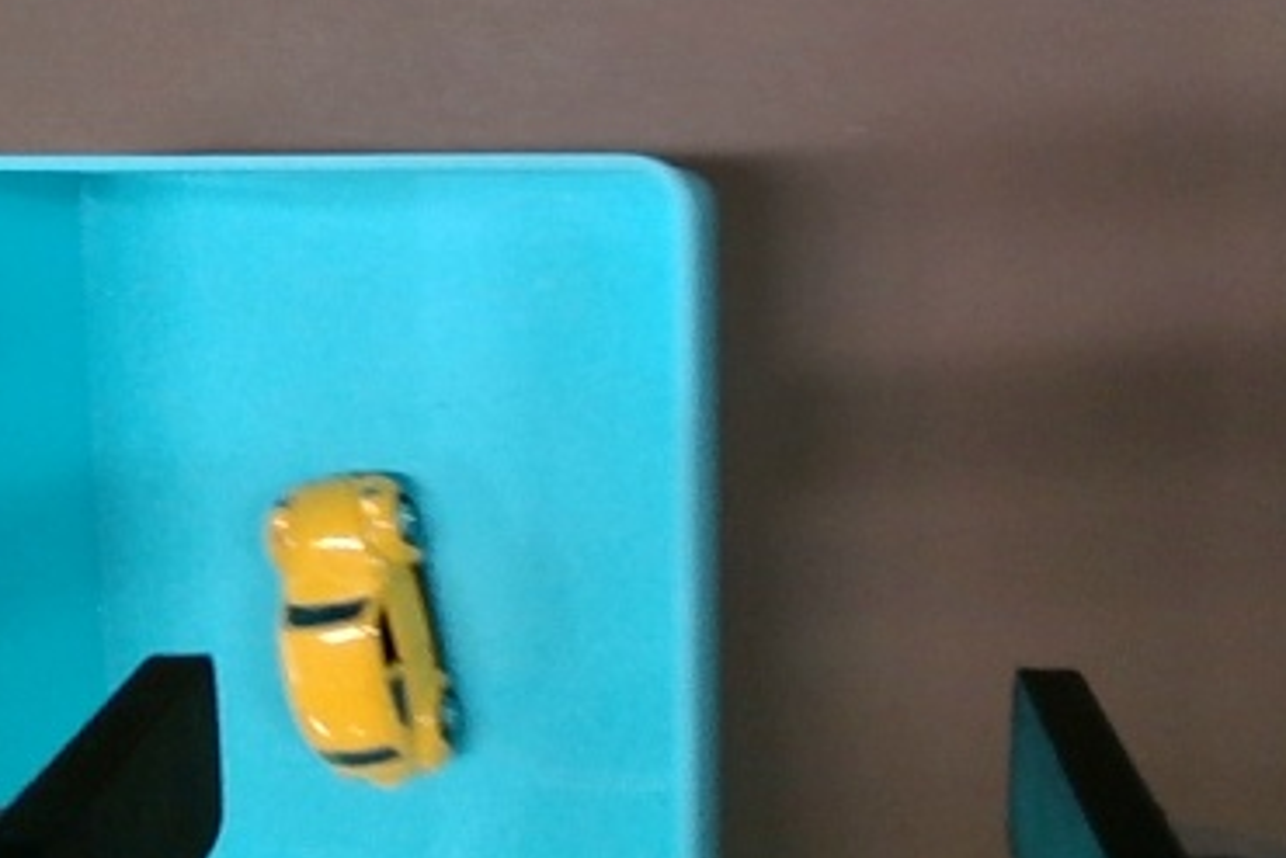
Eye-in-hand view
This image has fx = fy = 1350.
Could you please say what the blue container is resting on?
A plain brown surface.

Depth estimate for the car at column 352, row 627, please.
Approximately 432 millimeters.

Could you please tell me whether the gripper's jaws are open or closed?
They are open.

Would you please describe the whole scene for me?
A yellow toy car rests inside a bright blue tray with a rounded corner, seen from above. The tray sits on a plain brown surface, and two dark gripper fingers show at the lower edge of the view.

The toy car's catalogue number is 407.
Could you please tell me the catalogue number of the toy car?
The toy car's catalogue number is 407.

